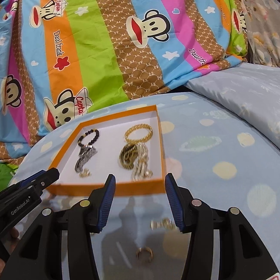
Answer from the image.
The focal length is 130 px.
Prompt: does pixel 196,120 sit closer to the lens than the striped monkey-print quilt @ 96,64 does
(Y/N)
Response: Y.

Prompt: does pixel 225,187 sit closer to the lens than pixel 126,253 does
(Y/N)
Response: N.

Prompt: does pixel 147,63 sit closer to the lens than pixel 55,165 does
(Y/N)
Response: N.

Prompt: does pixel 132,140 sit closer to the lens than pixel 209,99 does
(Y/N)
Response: Y.

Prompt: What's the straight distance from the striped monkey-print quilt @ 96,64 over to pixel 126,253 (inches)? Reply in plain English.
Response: The distance is about 21.2 inches.

